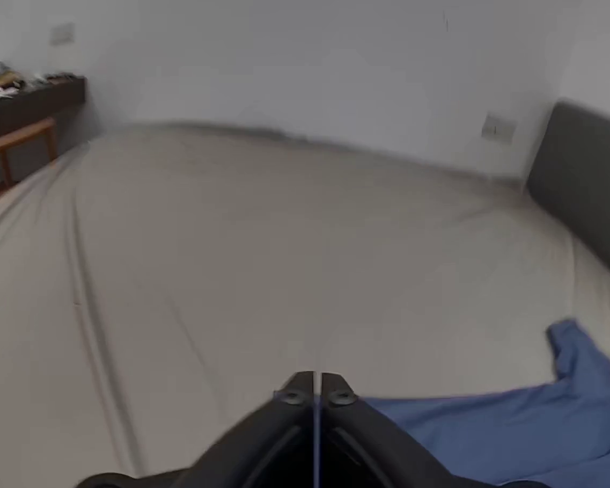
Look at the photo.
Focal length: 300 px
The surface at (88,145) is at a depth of 38 inches.
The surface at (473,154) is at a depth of 49 inches.
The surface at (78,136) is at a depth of 51 inches.
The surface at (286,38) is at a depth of 41 inches.
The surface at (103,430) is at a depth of 10 inches.
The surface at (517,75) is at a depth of 40 inches.
